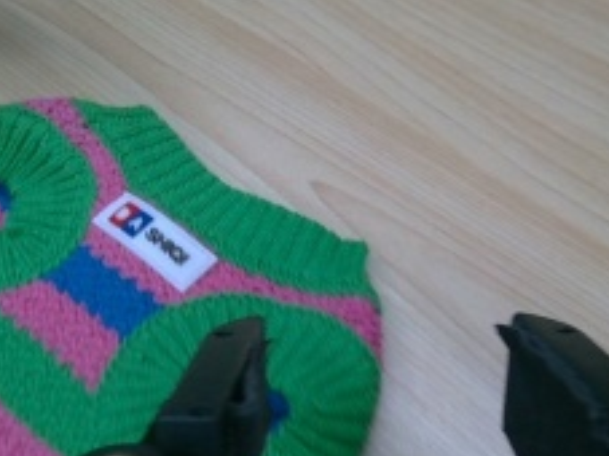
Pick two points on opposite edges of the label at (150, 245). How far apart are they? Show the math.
True size ≈ 1.4 cm
Endpoints: (140, 259), (169, 221)
Apparent size = √((169 − 140)² + (259 − 221)²) = 48 px
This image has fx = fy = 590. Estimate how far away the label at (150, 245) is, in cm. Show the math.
Depth = focal length × true size / apparent size = 590 × 1.4 / 48 = 17.2 cm
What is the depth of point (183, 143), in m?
0.19
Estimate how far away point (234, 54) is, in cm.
21.9
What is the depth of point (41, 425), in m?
0.14
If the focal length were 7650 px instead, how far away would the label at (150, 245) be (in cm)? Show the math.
Depth = focal length × true size / apparent size = 7650 × 1.4 / 48 = 223.1 cm
